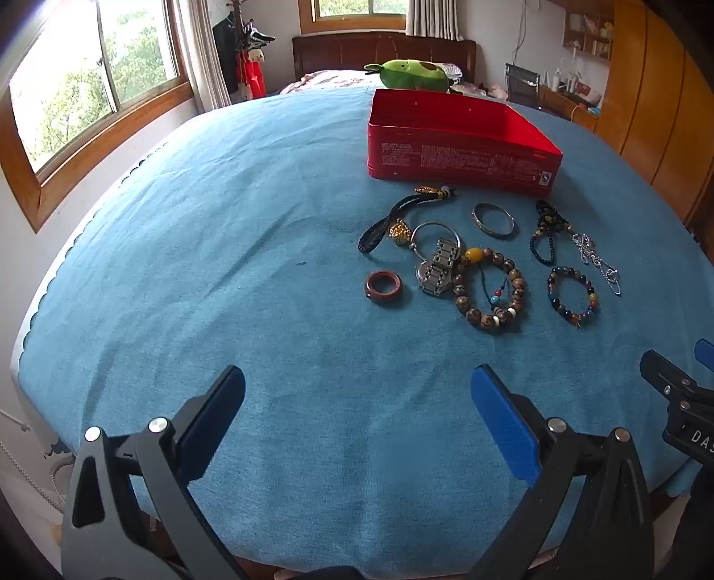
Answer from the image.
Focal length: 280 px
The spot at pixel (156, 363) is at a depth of 176 millimetres.
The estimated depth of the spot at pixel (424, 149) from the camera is 268 millimetres.
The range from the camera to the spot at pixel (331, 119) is 450 millimetres.
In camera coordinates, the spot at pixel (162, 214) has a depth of 302 millimetres.
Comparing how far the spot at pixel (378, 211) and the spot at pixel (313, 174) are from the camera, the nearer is the spot at pixel (378, 211).
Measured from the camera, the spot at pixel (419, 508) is 120 millimetres away.
